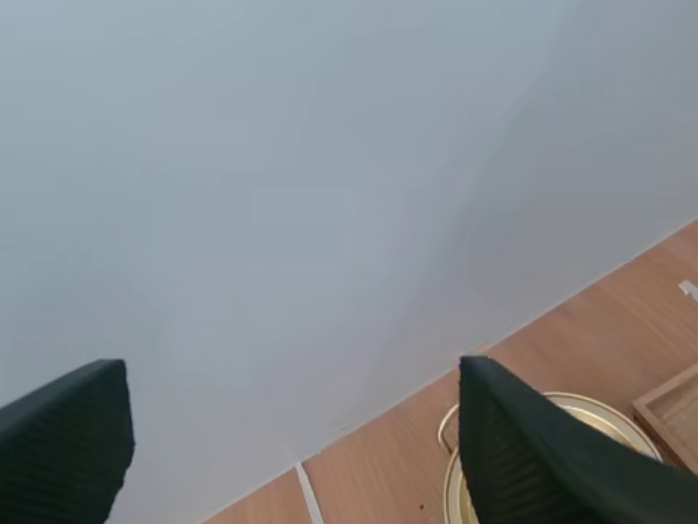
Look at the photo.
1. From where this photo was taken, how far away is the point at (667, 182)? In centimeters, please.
approx. 59.2 cm
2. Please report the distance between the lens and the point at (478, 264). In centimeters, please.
approx. 57.5 cm
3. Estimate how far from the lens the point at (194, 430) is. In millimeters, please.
approx. 585 mm
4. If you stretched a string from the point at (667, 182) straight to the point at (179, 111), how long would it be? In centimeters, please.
approx. 48.7 cm
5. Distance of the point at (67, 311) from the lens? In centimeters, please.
approx. 45.9 cm
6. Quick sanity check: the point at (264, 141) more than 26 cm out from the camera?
yes
